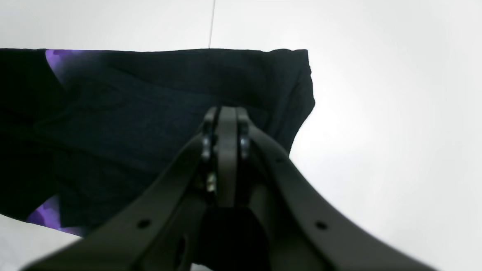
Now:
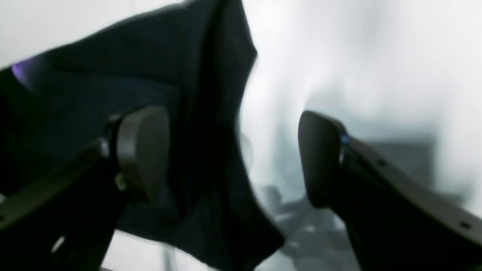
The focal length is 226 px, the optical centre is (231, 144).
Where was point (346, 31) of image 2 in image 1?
[366, 100]
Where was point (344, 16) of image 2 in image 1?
[366, 91]
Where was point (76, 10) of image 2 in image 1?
[146, 22]
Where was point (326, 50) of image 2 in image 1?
[352, 109]
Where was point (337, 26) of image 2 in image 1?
[361, 96]
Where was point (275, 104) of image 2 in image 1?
[310, 140]
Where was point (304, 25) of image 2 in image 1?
[339, 89]
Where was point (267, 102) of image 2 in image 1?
[304, 137]
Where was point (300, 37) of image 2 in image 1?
[335, 96]
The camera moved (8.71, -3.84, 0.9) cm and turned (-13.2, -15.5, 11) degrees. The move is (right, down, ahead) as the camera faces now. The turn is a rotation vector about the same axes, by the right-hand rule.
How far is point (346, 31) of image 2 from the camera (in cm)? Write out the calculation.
In image 1: (366, 100)
Lens distortion: small
Corrected for the turn = (366, 100) rotated by (13.2, 15.5, -11) degrees = (468, -20)
Shift in x = 468 - 346 = 122 px
Pixels from centre = 468 - 231 = 237 px
Depth = (focal length * move right - pixels from centre * move ahead) / shift = (226 * 8.71 - 237 * 0.9) / 122 = (1968.46 - 213.3) / 122 = 1755.16 / 122 = 14.4 cm
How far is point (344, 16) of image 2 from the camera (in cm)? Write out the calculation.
In image 1: (366, 91)
Lens distortion: small
Corrected for the turn = (366, 91) rotated by (13.2, 15.5, -11) degrees = (468, -34)
Shift in x = 468 - 344 = 124 px
Pixels from centre = 468 - 231 = 237 px
Depth = (focal length * move right - pixels from centre * move ahead) / shift = (226 * 8.71 - 237 * 0.9) / 124 = (1968.46 - 213.3) / 124 = 1755.16 / 124 = 14.2 cm
